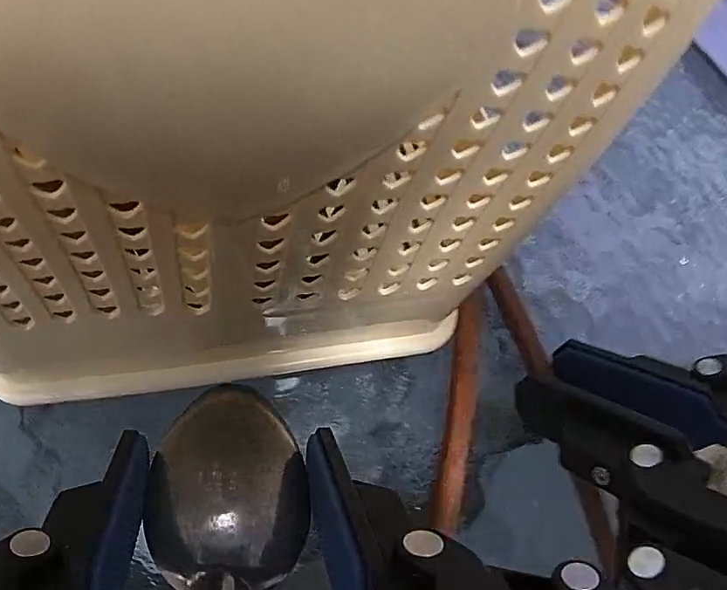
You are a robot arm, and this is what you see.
### How far is the spot at pixel (593, 293) to the spot at pixel (484, 438)? (in inches)
About 2.8 in

### Which is nearer to the camera, would you say: the spot at pixel (15, 469) or the spot at pixel (593, 293)?
The spot at pixel (15, 469)

### Range to the spot at pixel (270, 432)? (in inches)
About 4.5 in

### What is the distance between the spot at pixel (15, 469) and the spot at pixel (122, 472), measured point to point? (in inches)
About 1.8 in

